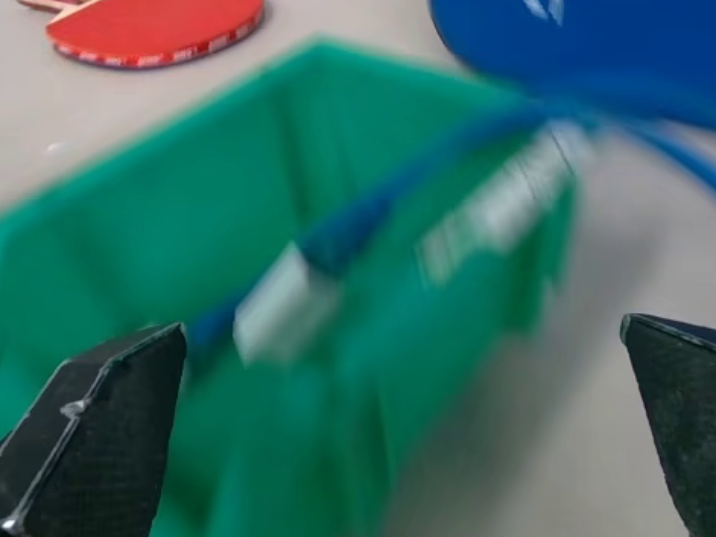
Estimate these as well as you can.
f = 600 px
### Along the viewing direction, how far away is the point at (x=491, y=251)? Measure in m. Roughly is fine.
Looks like 0.14 meters.

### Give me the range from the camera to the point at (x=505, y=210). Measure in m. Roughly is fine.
That's 0.15 meters.

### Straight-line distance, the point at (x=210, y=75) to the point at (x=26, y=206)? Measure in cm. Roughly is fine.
roughly 24 centimeters

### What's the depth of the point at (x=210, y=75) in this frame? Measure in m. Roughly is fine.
That's 0.38 meters.

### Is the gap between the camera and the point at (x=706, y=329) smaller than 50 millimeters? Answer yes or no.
No.

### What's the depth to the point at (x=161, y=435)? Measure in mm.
Somewhere near 88 millimeters.

